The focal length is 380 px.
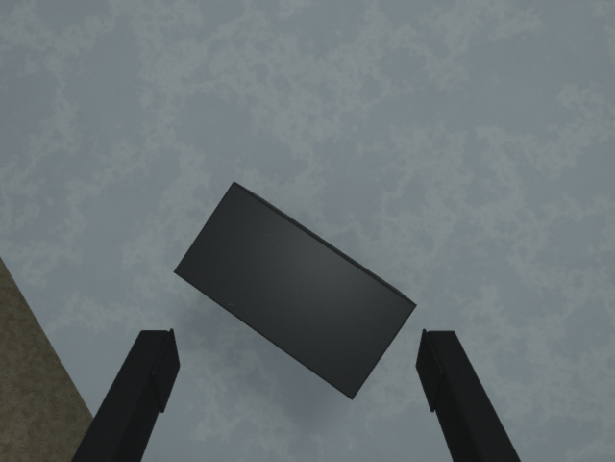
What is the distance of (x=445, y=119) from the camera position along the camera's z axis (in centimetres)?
24.7

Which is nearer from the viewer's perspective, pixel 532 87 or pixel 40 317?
pixel 532 87

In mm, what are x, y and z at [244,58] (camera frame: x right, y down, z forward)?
(-43, -117, 261)

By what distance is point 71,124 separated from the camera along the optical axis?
0.270 meters

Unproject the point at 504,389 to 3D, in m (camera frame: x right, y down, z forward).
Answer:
(0.122, 0.098, 0.238)

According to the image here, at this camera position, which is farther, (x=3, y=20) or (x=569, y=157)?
(x=3, y=20)

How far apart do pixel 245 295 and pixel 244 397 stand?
0.098 meters

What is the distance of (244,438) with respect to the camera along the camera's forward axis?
25.2cm

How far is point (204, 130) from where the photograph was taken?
0.261 meters

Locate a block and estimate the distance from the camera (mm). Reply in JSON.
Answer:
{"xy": [295, 289], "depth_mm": 191}

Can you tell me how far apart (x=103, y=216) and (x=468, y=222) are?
0.244m

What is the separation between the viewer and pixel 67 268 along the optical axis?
10.50 inches

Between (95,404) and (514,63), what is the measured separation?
0.356 m

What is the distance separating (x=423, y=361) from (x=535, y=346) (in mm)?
162

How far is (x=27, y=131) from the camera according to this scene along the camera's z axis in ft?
0.896

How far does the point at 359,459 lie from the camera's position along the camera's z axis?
245mm

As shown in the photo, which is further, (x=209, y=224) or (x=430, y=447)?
(x=430, y=447)

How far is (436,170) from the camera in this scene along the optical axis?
246 mm
